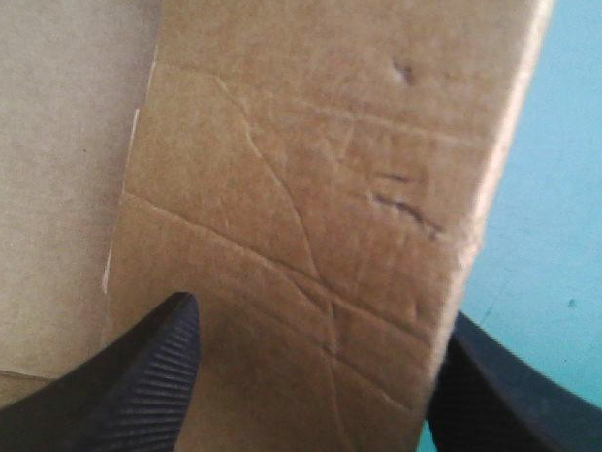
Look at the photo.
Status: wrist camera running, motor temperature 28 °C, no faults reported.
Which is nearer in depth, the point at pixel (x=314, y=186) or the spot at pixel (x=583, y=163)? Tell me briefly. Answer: The point at pixel (x=314, y=186), it seems.
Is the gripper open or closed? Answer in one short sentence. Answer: The gripper is open, with a clear gap between its two fingers.
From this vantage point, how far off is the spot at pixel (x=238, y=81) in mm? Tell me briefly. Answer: Looks like 115 millimeters.
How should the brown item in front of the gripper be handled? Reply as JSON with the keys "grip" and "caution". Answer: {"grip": "light and even", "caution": "avoid squeezing hard, as it is already creased and could bend or tear"}
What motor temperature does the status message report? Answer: 28 °C
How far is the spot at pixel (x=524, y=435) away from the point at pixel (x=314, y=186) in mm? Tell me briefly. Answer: Straight line: 58 millimeters.
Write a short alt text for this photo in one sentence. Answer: A close-up of creased brown cardboard between two dark gripper fingers, with a blue surface to the right.
